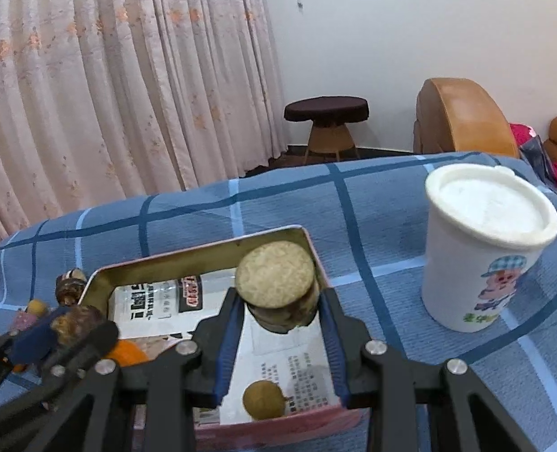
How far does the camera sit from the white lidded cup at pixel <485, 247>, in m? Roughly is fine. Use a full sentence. The z-distance from the camera to the white lidded cup at pixel <485, 247> is 0.11 metres.
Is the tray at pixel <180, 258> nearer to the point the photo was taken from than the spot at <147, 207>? Yes
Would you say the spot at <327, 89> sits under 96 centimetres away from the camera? No
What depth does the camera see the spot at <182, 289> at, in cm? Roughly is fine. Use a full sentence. The distance between the lens and the spot at <182, 289> is 23 centimetres.
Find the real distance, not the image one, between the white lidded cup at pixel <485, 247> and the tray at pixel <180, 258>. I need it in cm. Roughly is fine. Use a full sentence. The white lidded cup at pixel <485, 247> and the tray at pixel <180, 258> sit about 22 centimetres from each other.
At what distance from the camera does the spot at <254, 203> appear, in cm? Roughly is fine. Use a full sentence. The distance from the camera to the spot at <254, 203> is 26 centimetres.
